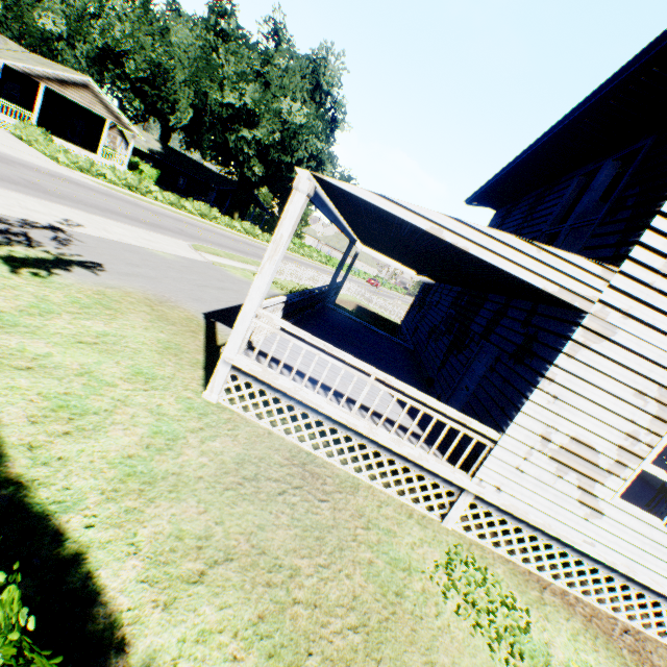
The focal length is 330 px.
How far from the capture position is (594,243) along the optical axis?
19.5 ft

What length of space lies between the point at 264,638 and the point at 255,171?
39395 mm

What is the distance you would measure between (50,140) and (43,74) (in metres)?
6.62

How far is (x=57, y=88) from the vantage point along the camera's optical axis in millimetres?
27000

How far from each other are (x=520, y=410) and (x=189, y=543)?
521cm

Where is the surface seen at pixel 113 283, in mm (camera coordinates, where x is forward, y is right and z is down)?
(9141, -6041, -1357)

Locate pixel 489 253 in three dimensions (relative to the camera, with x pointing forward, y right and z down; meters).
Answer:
(5.21, 2.44, -1.25)

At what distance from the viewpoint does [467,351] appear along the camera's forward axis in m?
9.21

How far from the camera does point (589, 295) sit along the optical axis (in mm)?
5129

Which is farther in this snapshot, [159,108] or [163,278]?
[159,108]

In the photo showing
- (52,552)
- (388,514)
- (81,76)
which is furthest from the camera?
(81,76)

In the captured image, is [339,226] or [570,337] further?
[339,226]

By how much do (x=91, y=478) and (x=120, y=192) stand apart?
27091 millimetres

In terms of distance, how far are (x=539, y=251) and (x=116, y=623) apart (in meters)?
6.62

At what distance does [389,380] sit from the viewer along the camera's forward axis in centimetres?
587

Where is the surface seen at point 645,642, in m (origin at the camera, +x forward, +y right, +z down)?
(5.82, 5.44, 5.39)

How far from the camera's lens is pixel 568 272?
16.8ft

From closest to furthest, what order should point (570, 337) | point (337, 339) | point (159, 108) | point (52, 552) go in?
point (52, 552)
point (570, 337)
point (337, 339)
point (159, 108)

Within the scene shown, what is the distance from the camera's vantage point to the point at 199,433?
17.7 ft

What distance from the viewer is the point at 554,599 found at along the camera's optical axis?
5.73m

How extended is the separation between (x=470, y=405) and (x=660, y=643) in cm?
506

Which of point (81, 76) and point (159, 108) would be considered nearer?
point (81, 76)

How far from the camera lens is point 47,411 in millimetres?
4410
